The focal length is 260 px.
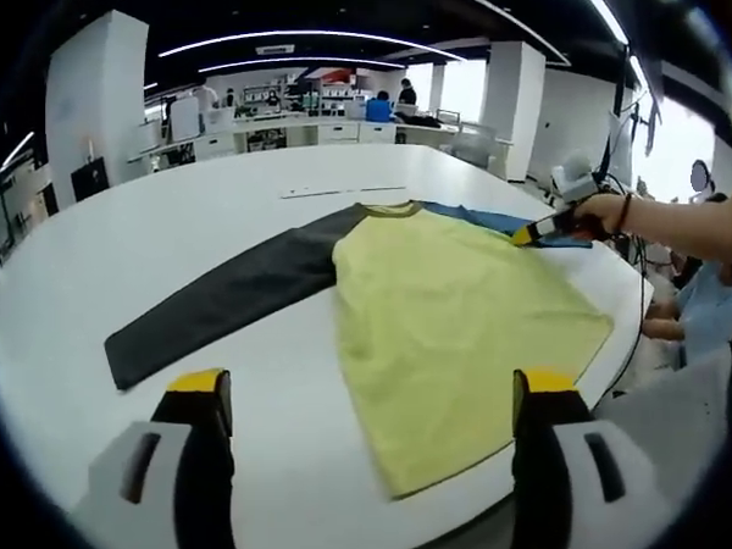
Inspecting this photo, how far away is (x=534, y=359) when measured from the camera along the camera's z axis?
21.8 centimetres

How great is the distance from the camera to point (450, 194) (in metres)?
0.579

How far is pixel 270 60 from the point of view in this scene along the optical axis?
413.3 centimetres

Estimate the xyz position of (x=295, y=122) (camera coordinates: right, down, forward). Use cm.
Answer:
(-70.8, -151.4, 219.4)

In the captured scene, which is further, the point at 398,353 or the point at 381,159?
the point at 381,159

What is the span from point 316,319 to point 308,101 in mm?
5795

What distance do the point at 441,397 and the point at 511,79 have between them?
4.657m

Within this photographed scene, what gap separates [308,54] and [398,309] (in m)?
6.779

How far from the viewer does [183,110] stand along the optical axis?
1.468 m

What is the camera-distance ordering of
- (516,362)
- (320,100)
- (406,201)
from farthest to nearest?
(320,100)
(406,201)
(516,362)

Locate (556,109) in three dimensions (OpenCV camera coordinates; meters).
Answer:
(3.421, -2.931, 2.923)

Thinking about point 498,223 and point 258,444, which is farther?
point 498,223

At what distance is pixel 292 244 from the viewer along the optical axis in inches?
13.74

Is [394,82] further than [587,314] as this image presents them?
Yes

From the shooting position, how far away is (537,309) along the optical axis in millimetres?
279

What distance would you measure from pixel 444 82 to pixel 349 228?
247.98 inches

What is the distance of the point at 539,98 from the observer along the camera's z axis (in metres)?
2.869

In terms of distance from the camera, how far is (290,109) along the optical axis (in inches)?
180.63

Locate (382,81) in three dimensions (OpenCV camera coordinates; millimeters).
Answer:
(412, -4967, 5275)

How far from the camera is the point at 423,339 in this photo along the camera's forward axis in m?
0.242

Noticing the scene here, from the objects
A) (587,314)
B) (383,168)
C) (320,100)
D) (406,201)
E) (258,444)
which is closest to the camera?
(258,444)

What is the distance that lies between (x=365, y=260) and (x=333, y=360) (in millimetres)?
145

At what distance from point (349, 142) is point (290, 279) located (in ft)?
7.701
